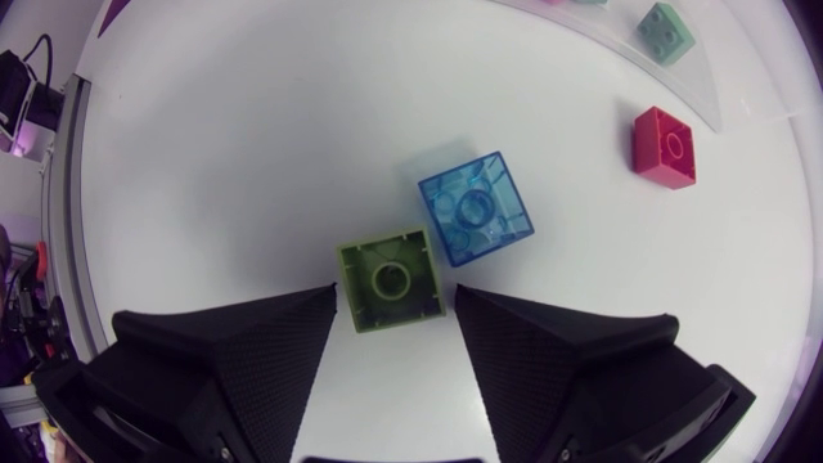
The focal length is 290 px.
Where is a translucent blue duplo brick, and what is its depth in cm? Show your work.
Location: (475, 210)
Endpoints: (458, 166), (493, 250)
Apparent size = √((493 − 458)² + (250 − 166)²) = 91 px
Physical size ≈ 3.1 cm
Depth = focal length × physical size ÷ apparent size = 290 × 3.1 ÷ 91 = 9.9 cm
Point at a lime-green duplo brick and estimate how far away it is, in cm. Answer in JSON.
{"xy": [390, 279], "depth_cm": 10.1}
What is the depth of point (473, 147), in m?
0.121
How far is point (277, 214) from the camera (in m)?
0.126
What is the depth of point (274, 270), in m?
0.123
